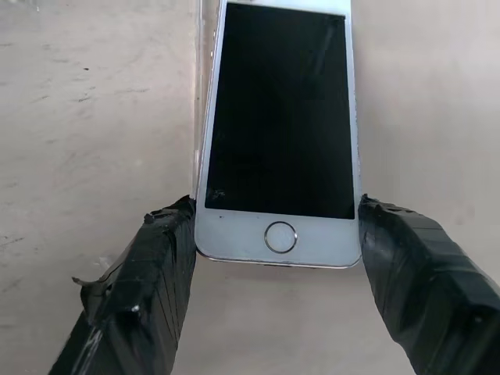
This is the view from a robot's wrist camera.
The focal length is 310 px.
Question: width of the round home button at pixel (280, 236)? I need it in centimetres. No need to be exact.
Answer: 1 centimetre

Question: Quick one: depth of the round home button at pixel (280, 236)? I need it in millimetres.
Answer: 97 millimetres

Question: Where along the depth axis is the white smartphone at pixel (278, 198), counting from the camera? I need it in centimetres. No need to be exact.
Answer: 10 centimetres

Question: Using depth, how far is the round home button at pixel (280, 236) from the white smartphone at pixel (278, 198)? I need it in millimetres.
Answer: 12 millimetres

